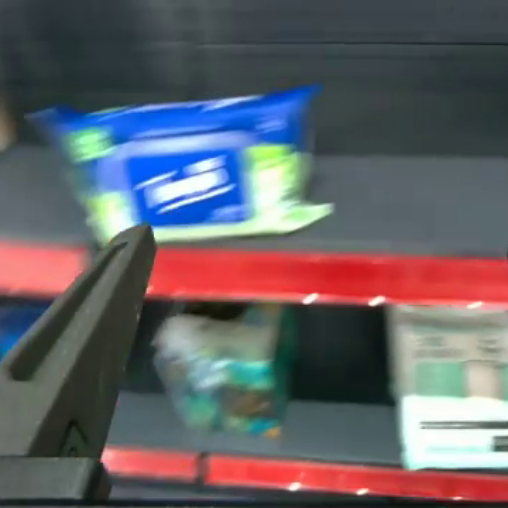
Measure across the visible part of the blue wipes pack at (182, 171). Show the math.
True span ≈ 10.6 cm
Edges: (177, 103), (188, 238)
Span in the image = √((188 - 177)² + (238 - 103)²) = 135 px
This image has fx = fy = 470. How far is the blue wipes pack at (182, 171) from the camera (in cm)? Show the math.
Distance from the camera = focal length · true span / span in the image = 470 · 10.6 / 135 = 36.9 cm
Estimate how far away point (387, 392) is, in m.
0.72
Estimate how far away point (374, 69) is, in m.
0.58
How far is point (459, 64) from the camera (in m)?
0.56
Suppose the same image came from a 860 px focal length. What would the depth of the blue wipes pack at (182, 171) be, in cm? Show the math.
Distance from the camera = focal length · true span / span in the image = 860 · 10.6 / 135 = 67.5 cm
